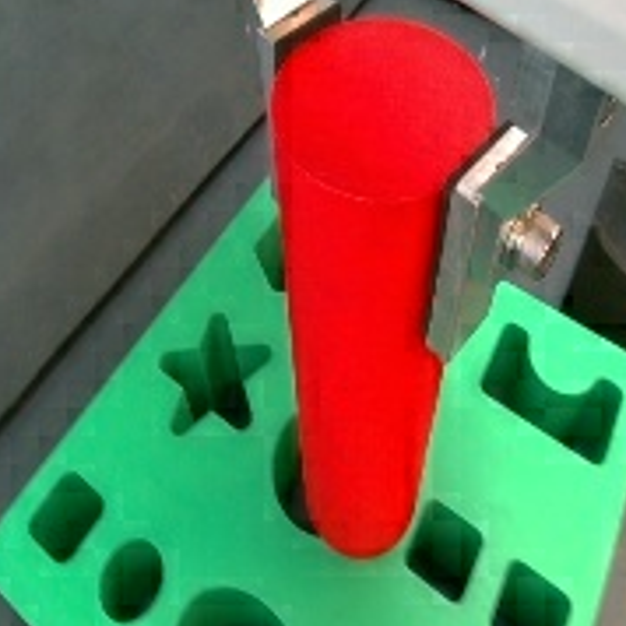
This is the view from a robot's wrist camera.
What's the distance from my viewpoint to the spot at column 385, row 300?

0.125 meters

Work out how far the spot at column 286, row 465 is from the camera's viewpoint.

0.273 meters

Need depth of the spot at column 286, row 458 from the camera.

0.271 meters

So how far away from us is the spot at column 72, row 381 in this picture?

0.338 meters

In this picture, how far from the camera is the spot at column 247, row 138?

0.437 meters

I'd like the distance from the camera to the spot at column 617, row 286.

0.285 meters

